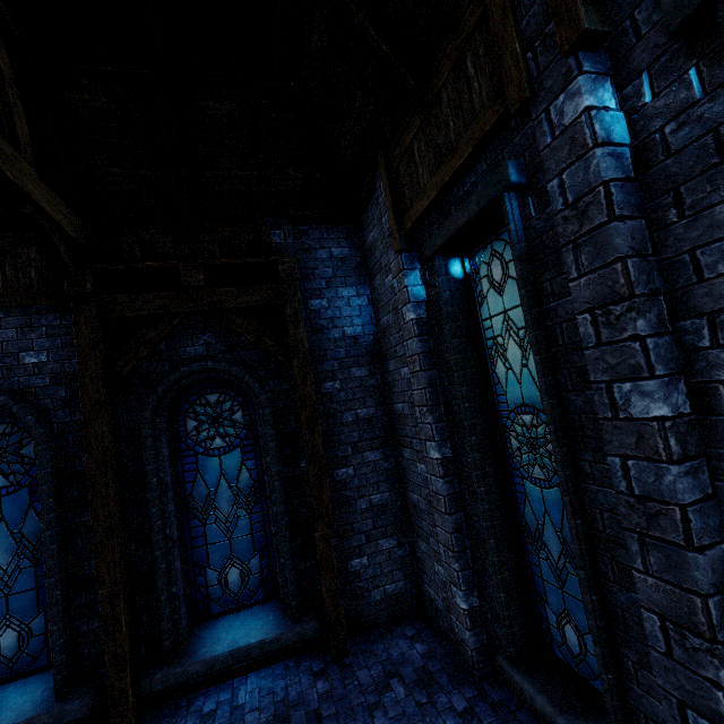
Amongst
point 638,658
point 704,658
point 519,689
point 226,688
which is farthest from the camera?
point 226,688

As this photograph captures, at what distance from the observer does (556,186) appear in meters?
2.55

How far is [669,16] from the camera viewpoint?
189 cm

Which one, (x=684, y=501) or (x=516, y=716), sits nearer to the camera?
(x=684, y=501)

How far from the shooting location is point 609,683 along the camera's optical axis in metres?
2.87

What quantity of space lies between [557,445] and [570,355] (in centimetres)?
76

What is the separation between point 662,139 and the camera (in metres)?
2.13

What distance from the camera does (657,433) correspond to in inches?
82.9

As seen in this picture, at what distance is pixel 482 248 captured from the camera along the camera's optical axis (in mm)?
4195

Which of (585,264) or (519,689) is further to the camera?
(519,689)

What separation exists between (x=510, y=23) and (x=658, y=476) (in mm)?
3278

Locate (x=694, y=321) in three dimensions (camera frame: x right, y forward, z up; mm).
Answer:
(1922, 2096, 232)

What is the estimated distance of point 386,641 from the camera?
564cm

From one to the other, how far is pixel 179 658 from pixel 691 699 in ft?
19.0

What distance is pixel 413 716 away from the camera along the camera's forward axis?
4281 millimetres

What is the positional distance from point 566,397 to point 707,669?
5.75ft

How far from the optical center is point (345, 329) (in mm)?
6570

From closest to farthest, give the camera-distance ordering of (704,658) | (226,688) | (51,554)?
1. (704,658)
2. (51,554)
3. (226,688)

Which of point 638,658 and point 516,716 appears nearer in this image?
point 638,658

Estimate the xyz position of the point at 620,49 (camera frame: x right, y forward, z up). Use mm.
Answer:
(1632, 2285, 1975)

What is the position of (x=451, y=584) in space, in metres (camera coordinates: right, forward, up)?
(1.22, 4.93, -3.03)

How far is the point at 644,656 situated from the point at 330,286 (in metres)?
5.92

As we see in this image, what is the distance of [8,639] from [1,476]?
2239 millimetres
